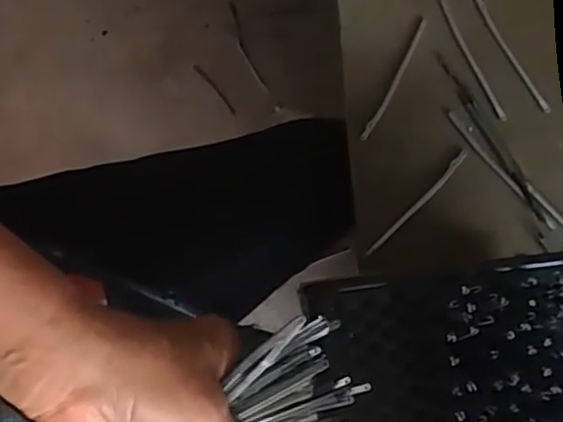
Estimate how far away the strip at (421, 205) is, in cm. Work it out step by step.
Edges: (467, 151), (370, 256)
Real span ≈ 10.1 cm
Apparent span = √((467 - 370)² + (256 - 151)²) = 143 px
Focal length ≈ 650 px
Depth = focal length · real span / apparent span = 650 · 10.1 / 143 = 45.9 cm
